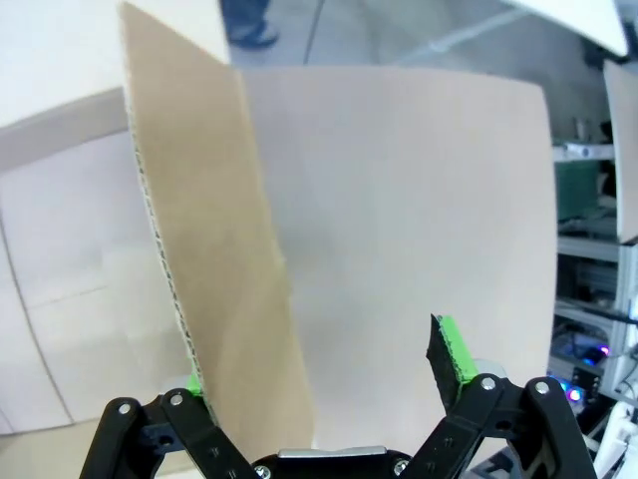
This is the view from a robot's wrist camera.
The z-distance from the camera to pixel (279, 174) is 0.319 m.
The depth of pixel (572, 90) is 1.638 m.
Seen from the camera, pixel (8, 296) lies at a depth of 0.240 m.
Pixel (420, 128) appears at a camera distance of 0.364 m.
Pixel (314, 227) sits 0.337 m from the camera.
